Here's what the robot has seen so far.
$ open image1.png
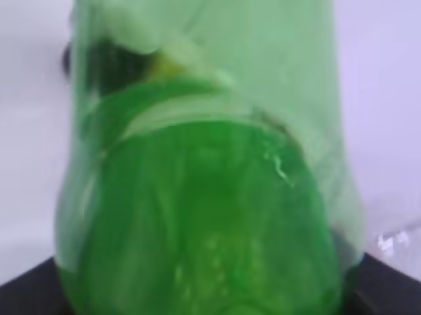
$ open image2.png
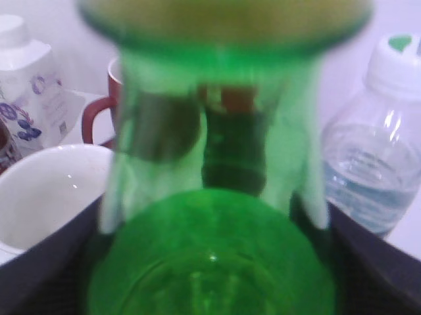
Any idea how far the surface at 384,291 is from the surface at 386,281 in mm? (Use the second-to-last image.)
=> approximately 5 mm
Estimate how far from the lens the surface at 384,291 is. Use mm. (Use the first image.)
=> approximately 60 mm
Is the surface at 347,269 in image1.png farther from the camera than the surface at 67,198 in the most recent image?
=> no
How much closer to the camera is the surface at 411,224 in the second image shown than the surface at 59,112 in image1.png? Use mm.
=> 110 mm
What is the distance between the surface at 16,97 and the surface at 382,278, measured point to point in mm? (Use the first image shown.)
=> approximately 362 mm
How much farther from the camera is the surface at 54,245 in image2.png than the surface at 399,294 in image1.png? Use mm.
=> 23 mm
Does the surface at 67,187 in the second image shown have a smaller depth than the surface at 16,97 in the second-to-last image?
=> yes
